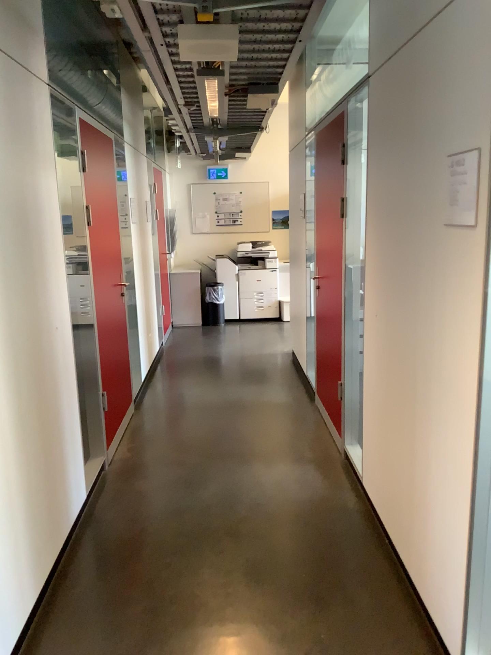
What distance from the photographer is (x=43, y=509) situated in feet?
7.36

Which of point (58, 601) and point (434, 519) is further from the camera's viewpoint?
point (58, 601)

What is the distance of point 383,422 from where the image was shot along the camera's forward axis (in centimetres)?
249

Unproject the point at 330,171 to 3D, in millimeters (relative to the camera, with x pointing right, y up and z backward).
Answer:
(544, 947, -3447)

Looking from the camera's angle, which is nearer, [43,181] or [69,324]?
[43,181]

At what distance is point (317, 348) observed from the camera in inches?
159

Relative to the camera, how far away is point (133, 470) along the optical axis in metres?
3.36

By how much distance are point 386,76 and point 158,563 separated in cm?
235

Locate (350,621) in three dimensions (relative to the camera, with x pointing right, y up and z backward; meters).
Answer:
(0.41, -1.16, -2.08)

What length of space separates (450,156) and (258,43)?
4.55ft

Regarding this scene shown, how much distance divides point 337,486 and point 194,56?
2368 mm

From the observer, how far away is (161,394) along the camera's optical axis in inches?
189

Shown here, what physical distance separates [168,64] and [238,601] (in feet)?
8.98

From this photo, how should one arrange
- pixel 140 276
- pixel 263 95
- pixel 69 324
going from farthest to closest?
pixel 140 276 > pixel 263 95 > pixel 69 324

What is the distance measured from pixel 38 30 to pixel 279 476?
8.58 feet

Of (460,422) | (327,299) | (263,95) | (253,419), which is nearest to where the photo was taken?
(460,422)

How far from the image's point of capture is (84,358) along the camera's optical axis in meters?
3.09

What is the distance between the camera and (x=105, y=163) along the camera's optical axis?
11.9 ft

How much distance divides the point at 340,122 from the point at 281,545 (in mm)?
2319

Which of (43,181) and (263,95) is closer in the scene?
(43,181)

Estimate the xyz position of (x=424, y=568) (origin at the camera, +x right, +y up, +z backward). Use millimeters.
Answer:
(668, -919, -2010)

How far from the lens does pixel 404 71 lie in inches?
80.4

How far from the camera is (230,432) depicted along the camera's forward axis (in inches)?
153
